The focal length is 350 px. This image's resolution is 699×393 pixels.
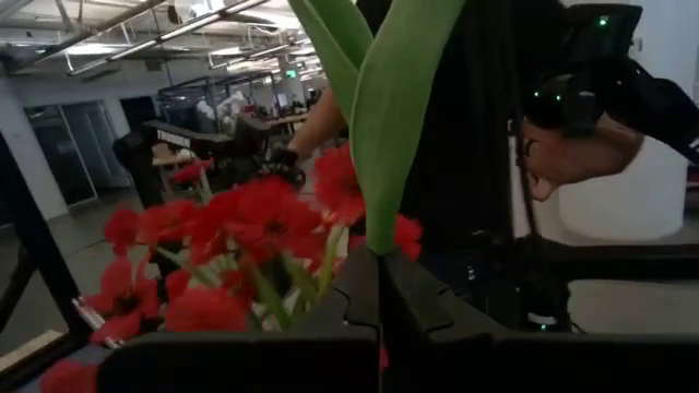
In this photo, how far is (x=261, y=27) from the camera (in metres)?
5.09

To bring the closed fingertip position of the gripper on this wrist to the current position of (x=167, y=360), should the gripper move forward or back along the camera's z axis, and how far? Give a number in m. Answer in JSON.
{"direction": "back", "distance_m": 0.074}

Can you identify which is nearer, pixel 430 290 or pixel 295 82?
pixel 430 290

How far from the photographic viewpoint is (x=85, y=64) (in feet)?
15.95

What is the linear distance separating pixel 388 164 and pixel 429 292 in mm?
42

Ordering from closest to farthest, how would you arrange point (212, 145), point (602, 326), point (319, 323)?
point (319, 323), point (602, 326), point (212, 145)

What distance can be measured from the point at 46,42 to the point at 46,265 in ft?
18.09

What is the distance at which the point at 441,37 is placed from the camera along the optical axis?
9.4cm

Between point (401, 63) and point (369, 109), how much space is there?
15 mm

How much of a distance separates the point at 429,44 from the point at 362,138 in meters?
0.03

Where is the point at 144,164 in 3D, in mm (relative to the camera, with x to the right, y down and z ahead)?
(-501, -86, 850)

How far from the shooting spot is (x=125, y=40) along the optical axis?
189.62 inches

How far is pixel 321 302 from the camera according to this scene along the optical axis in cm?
6.8

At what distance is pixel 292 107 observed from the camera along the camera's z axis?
5.29 m

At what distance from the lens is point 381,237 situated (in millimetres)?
107

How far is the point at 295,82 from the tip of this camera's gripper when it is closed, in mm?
5466

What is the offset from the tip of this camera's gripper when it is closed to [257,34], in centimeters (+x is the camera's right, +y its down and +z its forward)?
(-138.4, -242.6, 500.1)

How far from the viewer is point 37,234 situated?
2.282ft

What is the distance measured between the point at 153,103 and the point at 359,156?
19.546 feet

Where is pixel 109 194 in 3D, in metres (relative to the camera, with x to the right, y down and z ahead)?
(-3.655, -0.078, 5.293)

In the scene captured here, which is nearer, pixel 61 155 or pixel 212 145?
pixel 212 145

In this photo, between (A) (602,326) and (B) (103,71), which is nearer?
(A) (602,326)

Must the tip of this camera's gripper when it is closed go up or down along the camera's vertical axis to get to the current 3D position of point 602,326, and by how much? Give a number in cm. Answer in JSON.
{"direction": "down", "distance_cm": 17.5}

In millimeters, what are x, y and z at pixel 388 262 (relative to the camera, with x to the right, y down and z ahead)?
(9, 16, 90)

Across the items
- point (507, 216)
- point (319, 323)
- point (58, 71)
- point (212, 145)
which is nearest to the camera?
point (319, 323)

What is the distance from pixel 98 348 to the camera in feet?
2.44

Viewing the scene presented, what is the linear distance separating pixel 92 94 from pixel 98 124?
0.42 metres
